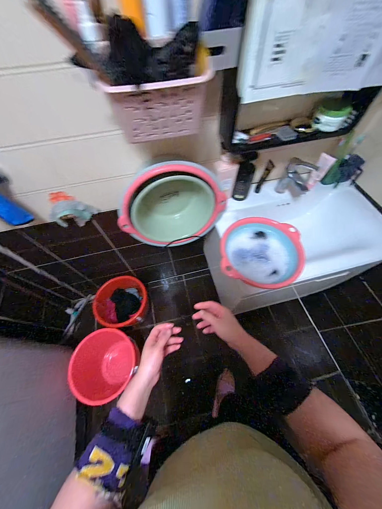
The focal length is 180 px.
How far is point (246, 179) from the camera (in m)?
0.72
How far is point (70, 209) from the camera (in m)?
0.69
